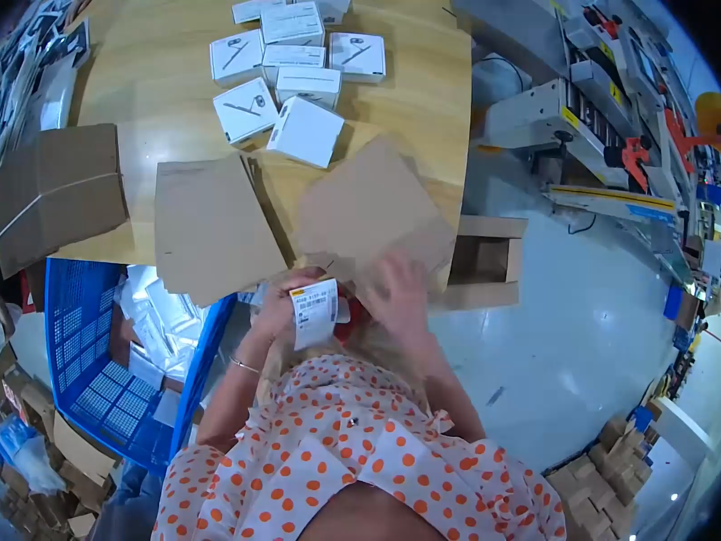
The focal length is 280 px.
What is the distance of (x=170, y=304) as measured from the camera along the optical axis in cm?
97.6

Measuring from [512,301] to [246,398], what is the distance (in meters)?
1.335

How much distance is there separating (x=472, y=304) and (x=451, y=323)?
13.5cm

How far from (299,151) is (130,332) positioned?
133.1 cm

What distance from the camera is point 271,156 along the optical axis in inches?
17.79

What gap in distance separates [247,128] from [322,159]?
5.57 inches

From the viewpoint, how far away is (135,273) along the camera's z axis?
3.110 feet

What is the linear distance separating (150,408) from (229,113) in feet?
4.800

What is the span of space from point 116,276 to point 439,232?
1400 mm

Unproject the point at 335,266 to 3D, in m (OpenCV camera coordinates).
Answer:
(-0.044, -0.007, 0.491)

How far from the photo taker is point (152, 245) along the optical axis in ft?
1.454

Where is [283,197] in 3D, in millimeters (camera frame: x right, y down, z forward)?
(-134, -130, 470)

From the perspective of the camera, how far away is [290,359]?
1.689 ft

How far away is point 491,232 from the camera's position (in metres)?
1.138

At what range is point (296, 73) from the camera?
1.129 feet

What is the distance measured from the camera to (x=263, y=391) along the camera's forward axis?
496mm

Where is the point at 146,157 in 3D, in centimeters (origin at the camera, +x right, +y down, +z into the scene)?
(-42.5, -23.9, 40.7)

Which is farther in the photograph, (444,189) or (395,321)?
(444,189)

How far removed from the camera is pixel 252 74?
1.424 ft
